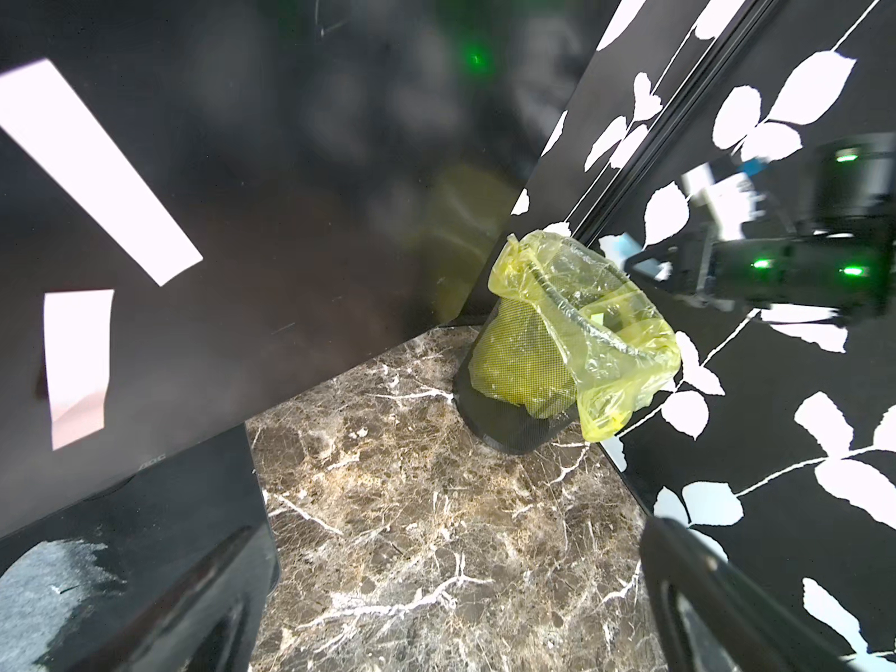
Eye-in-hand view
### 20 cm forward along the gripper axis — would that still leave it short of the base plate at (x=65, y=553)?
No

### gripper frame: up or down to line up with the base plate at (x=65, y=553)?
Down

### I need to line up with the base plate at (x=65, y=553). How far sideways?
Left 31.7 cm

